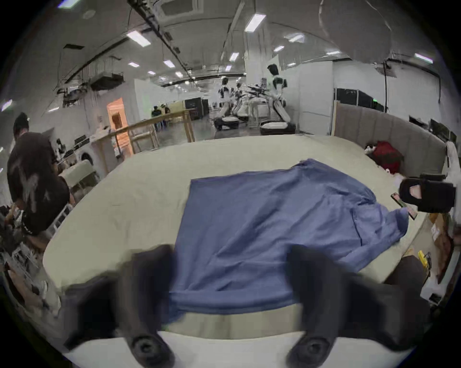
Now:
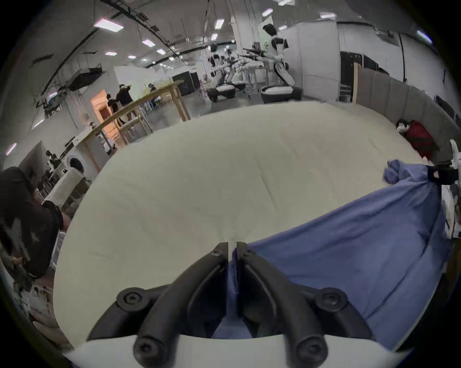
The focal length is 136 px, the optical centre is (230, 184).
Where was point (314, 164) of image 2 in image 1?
[268, 170]
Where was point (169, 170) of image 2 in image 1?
[177, 168]
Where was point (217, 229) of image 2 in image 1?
[200, 193]
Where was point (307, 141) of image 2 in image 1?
[271, 158]
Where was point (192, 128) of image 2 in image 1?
[194, 146]
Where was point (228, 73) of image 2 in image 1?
[235, 105]
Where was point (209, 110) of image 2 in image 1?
[213, 137]
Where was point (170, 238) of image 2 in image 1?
[172, 196]
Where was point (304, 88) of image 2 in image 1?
[299, 123]
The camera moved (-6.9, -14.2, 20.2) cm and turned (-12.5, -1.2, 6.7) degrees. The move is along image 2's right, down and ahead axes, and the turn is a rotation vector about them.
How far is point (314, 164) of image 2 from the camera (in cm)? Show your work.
Match in image 1: (268, 170)
Lens distortion: too large to triangulate
Depth by eye ≈ 31.1 cm
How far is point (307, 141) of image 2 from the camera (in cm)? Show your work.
Match in image 1: (271, 158)
Lens distortion: too large to triangulate
Depth by eye ≈ 39.2 cm
